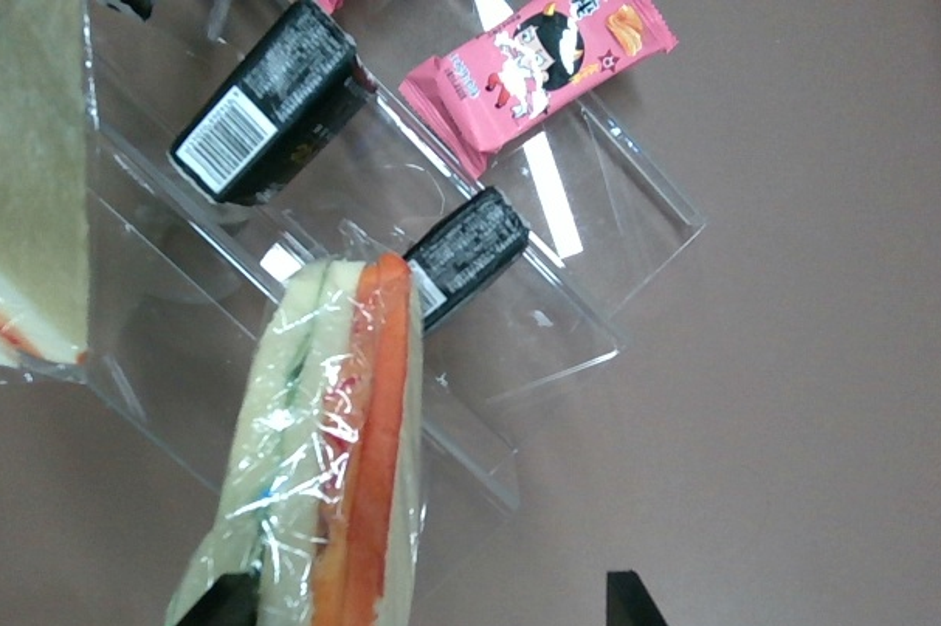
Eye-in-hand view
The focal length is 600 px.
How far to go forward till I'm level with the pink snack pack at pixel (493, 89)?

Something like 14.7 cm.

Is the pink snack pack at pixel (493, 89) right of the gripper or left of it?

The answer is right.

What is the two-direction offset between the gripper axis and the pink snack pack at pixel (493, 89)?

You'd move 1.8 cm right and 16.9 cm up.

